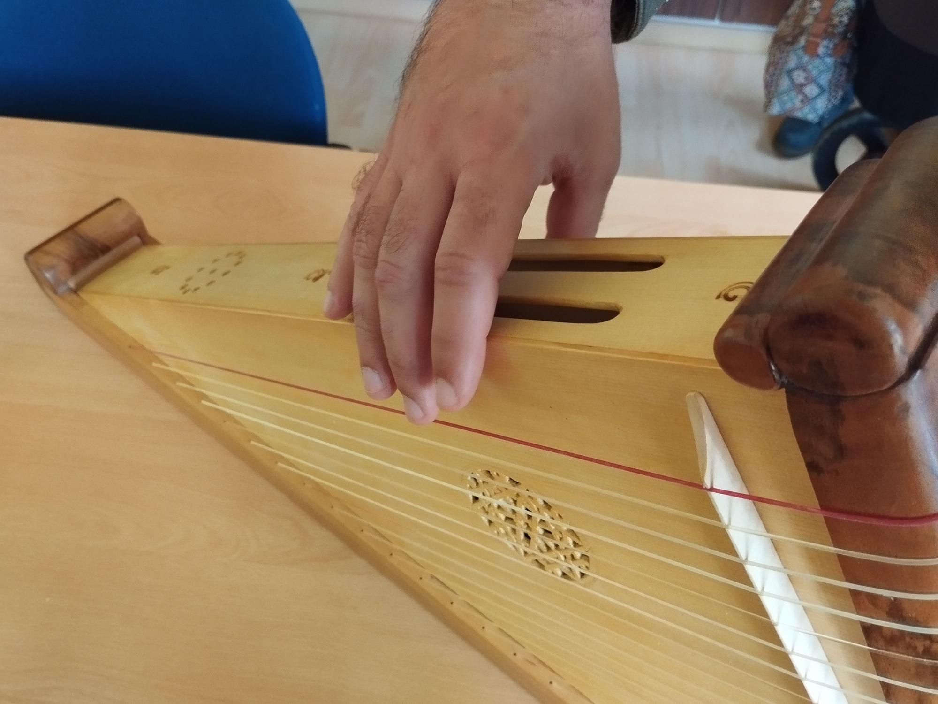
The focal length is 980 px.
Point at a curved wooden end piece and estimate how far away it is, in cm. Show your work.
Location: (87, 248)
Edge pixels: (35, 278), (139, 218)
Span in the image = √((139 - 35)² + (278 - 218)²) = 120 px
Actual span ≈ 8.6 cm
Depth = focal length · actual span / span in the image = 980 · 8.6 / 120 = 70.2 cm
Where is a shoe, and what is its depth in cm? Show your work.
Location: (805, 131)
Edge pixels: (775, 151), (852, 99)
Span in the image = √((852 - 775)² + (151 - 99)²) = 93 px
Actual span ≈ 14.2 cm
Depth = focal length · actual span / span in the image = 980 · 14.2 / 93 = 149.6 cm
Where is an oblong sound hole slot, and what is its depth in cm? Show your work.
Location: (583, 264)
Edge pixels: (508, 265), (662, 262)
Span in the image = √((662 - 508)² + (265 - 262)²) = 154 px
Actual span ≈ 7.5 cm
Depth = focal length · actual span / span in the image = 980 · 7.5 / 154 = 47.7 cm
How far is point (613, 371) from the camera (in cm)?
38.1
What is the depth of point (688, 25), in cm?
166.4
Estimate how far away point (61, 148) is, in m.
0.805
